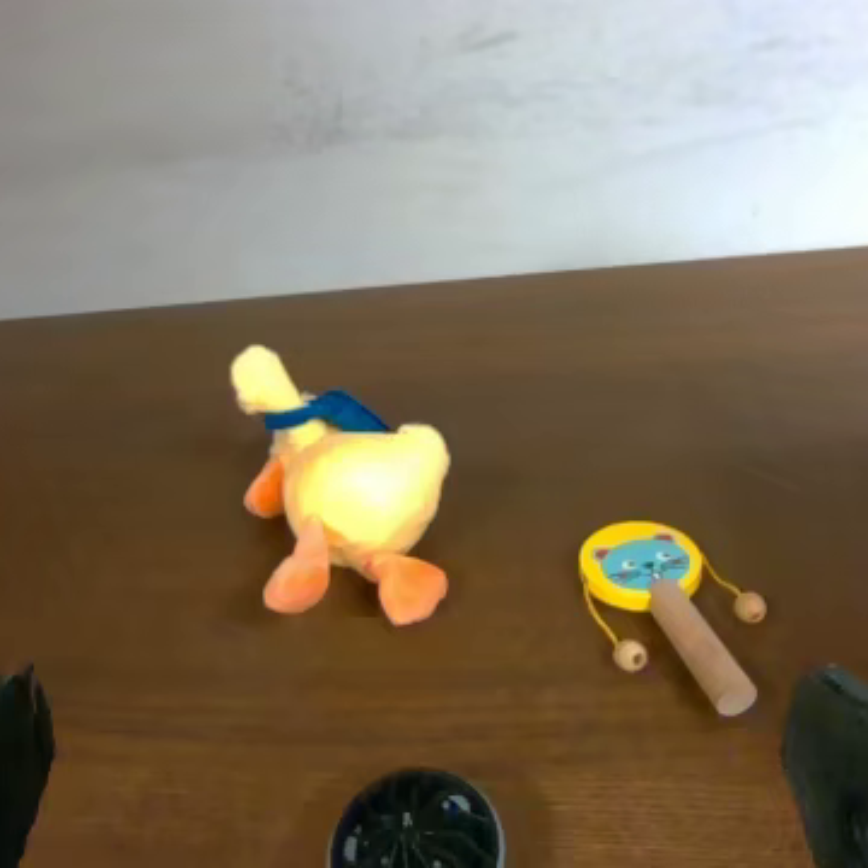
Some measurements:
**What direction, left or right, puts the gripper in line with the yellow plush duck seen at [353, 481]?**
Left, I think.

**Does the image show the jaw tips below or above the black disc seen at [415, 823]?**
In the image, the jaw tips are above the black disc seen at [415, 823].

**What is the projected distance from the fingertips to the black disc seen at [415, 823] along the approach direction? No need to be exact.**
9 centimeters from the fingertips.

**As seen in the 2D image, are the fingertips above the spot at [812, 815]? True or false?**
True.

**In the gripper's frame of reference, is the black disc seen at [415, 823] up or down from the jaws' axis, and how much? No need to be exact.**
The gripper's vertical error to the black disc seen at [415, 823], expressed in its own frame, is 14 centimeters down.

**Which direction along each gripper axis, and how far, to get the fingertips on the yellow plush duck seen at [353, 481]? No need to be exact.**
Move 3 centimeters to the left, 9 centimeters down and 22 centimeters forward.

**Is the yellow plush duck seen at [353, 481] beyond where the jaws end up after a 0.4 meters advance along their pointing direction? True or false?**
false

